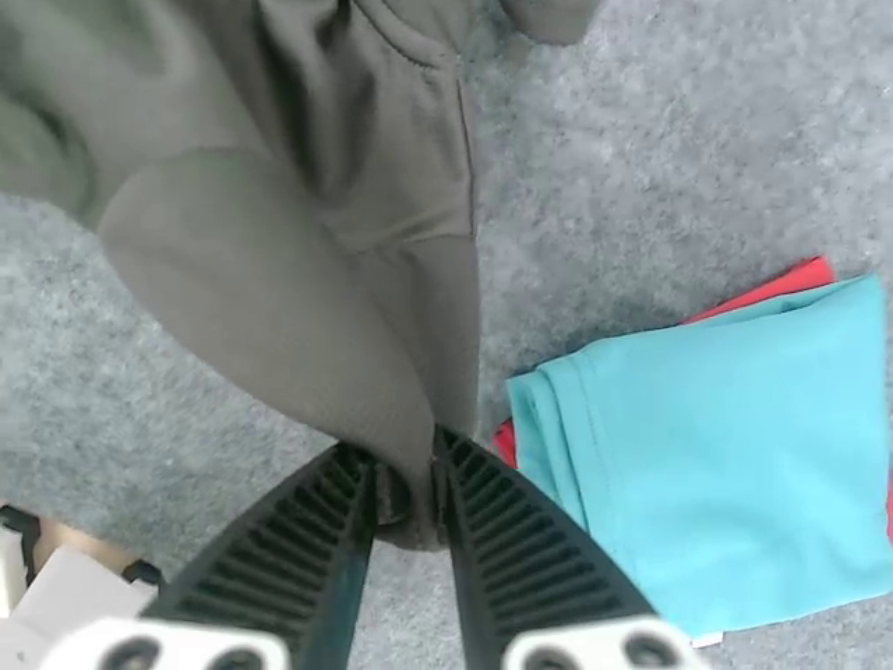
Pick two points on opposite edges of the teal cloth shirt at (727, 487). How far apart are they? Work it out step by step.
True span ≈ 13.6 cm
Edge pixels: (688, 326), (760, 624)
Apparent span = √((760 − 688)² + (624 − 326)²) = 307 px
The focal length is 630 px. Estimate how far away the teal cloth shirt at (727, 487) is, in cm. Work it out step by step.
Distance from the camera = focal length × true span / apparent span = 630 × 13.6 / 307 = 27.9 cm
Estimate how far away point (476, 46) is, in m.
0.238
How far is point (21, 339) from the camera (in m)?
0.231
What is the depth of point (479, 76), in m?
0.241
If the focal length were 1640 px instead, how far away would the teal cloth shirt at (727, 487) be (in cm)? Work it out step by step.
Distance from the camera = focal length × true span / apparent span = 1640 × 13.6 / 307 = 72.7 cm
